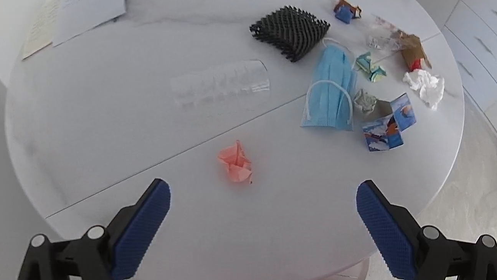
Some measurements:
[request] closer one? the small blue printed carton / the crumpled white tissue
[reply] the small blue printed carton
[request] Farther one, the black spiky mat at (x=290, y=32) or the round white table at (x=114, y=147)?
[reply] the black spiky mat
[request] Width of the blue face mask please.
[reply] 6.2 cm
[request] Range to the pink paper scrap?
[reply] 25.9 cm
